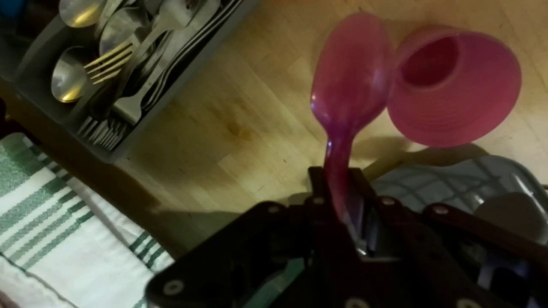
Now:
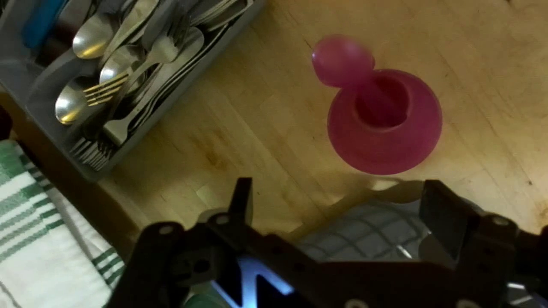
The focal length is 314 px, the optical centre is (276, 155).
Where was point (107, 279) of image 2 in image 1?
[147, 264]
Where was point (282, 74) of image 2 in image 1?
[311, 33]
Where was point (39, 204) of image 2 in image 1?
[65, 198]
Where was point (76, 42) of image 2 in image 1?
[63, 7]
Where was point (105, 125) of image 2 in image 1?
[115, 104]
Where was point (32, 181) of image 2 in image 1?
[53, 176]
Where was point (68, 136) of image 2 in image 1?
[73, 116]
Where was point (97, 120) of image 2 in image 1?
[105, 98]
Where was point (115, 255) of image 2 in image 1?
[150, 238]
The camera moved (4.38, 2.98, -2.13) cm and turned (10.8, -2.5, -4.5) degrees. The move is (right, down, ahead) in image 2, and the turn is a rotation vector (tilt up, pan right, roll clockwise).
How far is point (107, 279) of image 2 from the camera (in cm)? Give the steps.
Same point in image 1: (147, 264)
Lens distortion: small
Without the rotation = (147, 264) rotated by (-10.8, 2.5, 4.5) degrees = (141, 322)
Parallax in y = 322 - 279 = 43 px
Pixels from centre = 322 - 155 = 167 px
Depth = (focal length * move down - pixels from centre * move ahead) / parallax = (314 * 2.98 - 167 * (-2.13)) / 43 = (935.72 - (-355.71)) / 43 = 1291.43 / 43 = 30.0 cm
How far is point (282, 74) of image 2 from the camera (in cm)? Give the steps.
Same point in image 1: (311, 33)
Lens distortion: small
Without the rotation = (311, 33) rotated by (-10.8, 2.5, 4.5) degrees = (330, 100)
Parallax in x = 330 - 282 = 48 px
Pixels from centre = 330 - 276 = 54 px
Depth = (focal length * move right - pixels from centre * move ahead) / parallax = (314 * 4.38 - 54 * (-2.13)) / 48 = (1375.32 - (-115.02)) / 48 = 1490.34 / 48 = 31.0 cm
